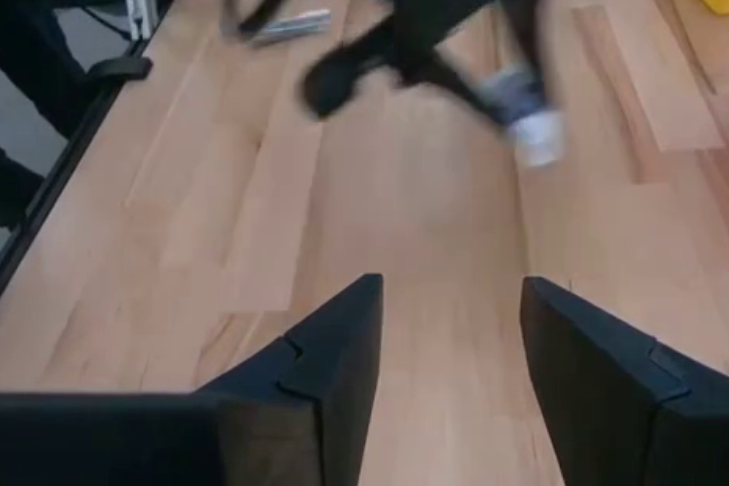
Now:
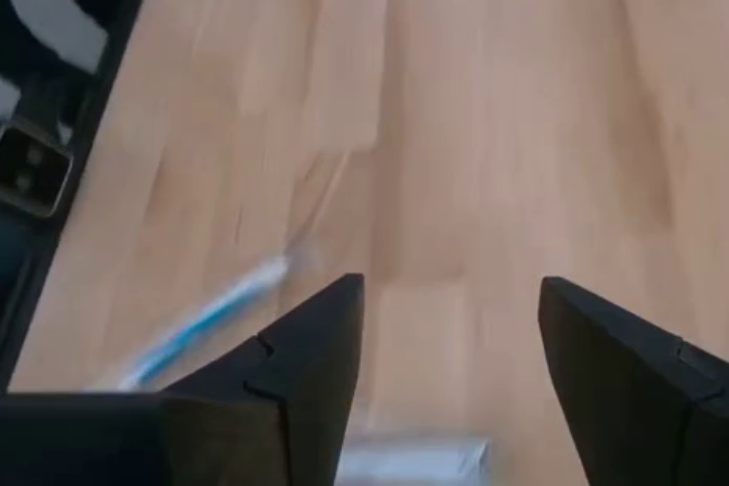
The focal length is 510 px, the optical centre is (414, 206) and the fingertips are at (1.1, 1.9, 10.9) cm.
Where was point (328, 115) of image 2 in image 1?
[247, 274]
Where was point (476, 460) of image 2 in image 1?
out of view
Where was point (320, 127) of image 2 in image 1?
[238, 288]
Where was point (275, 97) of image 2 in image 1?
[197, 253]
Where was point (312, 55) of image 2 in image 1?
[241, 214]
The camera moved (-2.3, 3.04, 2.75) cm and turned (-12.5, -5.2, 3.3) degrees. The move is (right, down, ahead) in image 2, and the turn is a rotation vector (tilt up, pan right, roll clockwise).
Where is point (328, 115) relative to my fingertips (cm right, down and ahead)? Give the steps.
Match in image 1: (247, 274)
Lens distortion: small
Without the rotation = (247, 274) rotated by (12.5, 5.2, -3.3) degrees = (299, 170)
Parallax in y = 170 − 115 = 55 px
Pixels from centre = 170 − 206 = -36 px
Depth = (focal length × move down − pixels from centre × move ahead) / parallax = (510 × 3.04 − (-36) × 2.75) / 55 = (1550.4 − (-99)) / 55 = 1649.4 / 55 = 30.0 cm
Right of the camera = (x − centre x) × depth / focal length = (328 − 414) × 30.0 / 510 = -5.1 cm
Down from the camera = (y − centre y) × depth / focal length = (115 − 206) × 30.0 / 510 = -5.4 cm
Offset = (right, down, depth) − fingertips = (-5.1, -5.4, 30.0) − (1.1, 1.9, 10.9) = (-6.2, -7.3, 19.1) cm
Between the fingers? no
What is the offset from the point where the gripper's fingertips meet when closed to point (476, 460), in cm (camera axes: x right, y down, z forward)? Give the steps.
Match in image 1: out of view, so can't triangulate
Estimated depth ≈ 19.5 cm
Right of the camera = (x − centre x) × depth / focal length = (476 − 414) × 19.5 / 510 = 2.4 cm
Down from the camera = (y − centre y) × depth / focal length = (460 − 206) × 19.5 / 510 = 9.7 cm
Offset = (right, down, depth) − fingertips = (2.4, 9.7, 19.5) − (1.1, 1.9, 10.9) = (1.3, 7.8, 8.6) cm
Between the fingers? no
